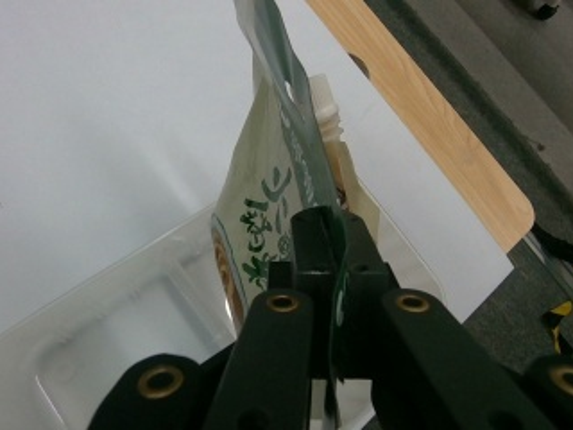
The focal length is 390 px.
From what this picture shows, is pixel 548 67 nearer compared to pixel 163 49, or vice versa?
pixel 163 49

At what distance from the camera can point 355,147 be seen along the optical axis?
14.07 inches

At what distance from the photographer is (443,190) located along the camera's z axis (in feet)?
1.211

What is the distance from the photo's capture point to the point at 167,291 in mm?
277

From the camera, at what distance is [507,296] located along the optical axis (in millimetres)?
1129

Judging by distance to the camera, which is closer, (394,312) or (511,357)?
(394,312)

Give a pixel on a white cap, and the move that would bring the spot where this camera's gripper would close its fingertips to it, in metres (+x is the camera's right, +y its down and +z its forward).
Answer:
(323, 99), offset (0.006, -0.058, 0.055)

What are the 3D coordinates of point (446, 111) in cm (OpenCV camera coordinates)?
(17.8, -11.4, 42.9)

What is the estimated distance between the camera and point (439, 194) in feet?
1.202

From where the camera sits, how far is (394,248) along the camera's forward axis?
24.6 cm

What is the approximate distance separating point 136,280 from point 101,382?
6.8cm

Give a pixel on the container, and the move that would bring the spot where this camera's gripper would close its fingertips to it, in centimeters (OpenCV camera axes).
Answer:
[115,330], offset (-12.4, 6.9, 14.8)

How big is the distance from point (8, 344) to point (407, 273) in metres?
0.254

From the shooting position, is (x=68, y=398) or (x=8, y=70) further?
(x=8, y=70)

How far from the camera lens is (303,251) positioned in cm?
8.8

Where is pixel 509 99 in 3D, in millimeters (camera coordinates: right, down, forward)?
(773, -400, 1333)

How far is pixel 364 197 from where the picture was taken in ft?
0.506

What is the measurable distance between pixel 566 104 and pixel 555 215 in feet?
1.534

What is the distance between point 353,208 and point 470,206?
29.3cm
